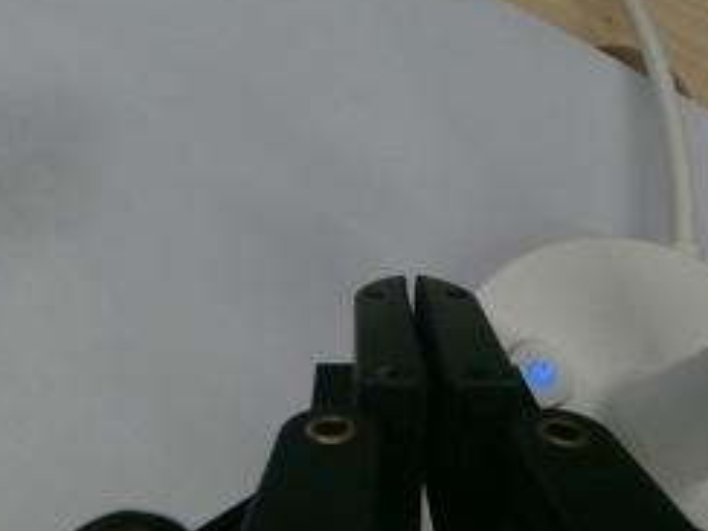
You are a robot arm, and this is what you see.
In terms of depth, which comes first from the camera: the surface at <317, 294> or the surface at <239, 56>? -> the surface at <317, 294>
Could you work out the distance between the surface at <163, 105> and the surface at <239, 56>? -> 32mm
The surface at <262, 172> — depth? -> 194mm
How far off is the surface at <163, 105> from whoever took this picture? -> 202mm
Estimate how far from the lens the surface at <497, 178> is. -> 203mm
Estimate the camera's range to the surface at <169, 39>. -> 214mm
